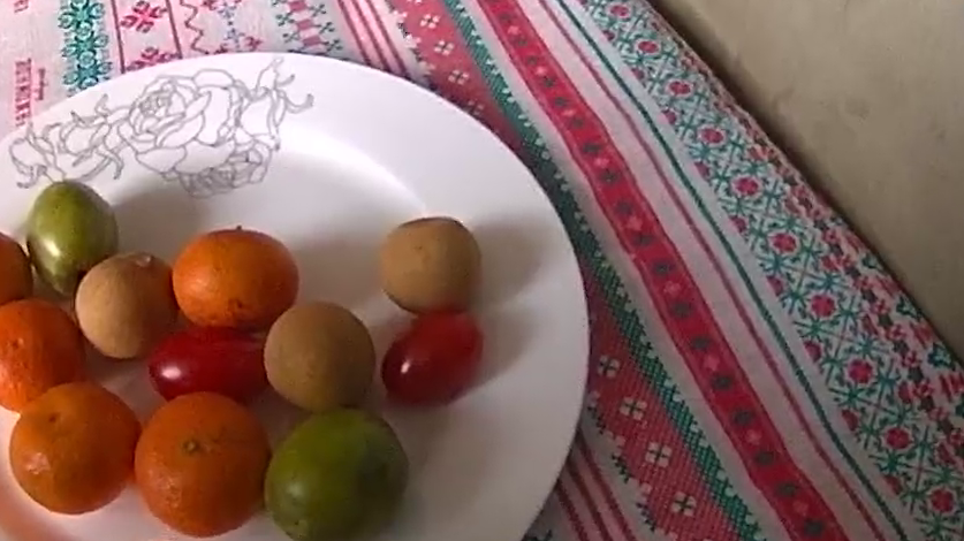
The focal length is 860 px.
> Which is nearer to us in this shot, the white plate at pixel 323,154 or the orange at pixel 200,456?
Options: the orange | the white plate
the orange
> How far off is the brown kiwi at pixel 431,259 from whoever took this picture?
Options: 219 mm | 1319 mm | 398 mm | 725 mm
219 mm
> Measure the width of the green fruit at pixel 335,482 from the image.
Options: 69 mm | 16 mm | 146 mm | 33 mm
33 mm
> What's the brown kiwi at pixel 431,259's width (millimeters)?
26 mm
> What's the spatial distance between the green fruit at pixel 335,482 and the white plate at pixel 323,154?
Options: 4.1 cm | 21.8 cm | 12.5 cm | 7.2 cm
12.5 cm
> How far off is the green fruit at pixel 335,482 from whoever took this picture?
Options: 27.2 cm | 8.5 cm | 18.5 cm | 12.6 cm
18.5 cm
